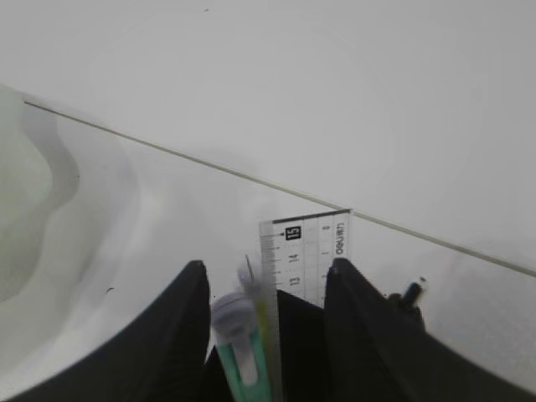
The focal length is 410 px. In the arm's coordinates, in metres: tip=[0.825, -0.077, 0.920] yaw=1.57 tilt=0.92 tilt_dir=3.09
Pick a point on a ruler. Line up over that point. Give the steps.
Ruler: at (306, 255)
Spot straight below the gripper: (261, 285)
Offset right in the picture ≈ 0.015 m
Offset up in the picture ≈ 0.008 m
Picture right, in the arm's axes = (cos(yaw), sin(yaw)) = (cos(1.57), sin(1.57)) = (0.001, 1.000)
Picture up, in the arm's axes = (-sin(yaw), cos(yaw)) = (-1.000, 0.001)
Move = offset right × picture right + offset up × picture up = 0.015 × (0.001, 1.000) + 0.008 × (-1.000, 0.001) = (-0.008, 0.015) m
Target = tip + move = (0.825, -0.077) + (-0.008, 0.015) = (0.817, -0.062) m
Distance to move = √((-0.008)² + 0.015²) = 0.017 m
Lined up to begin with (within 0.02 m)? 0.017 < 0.02, so yes
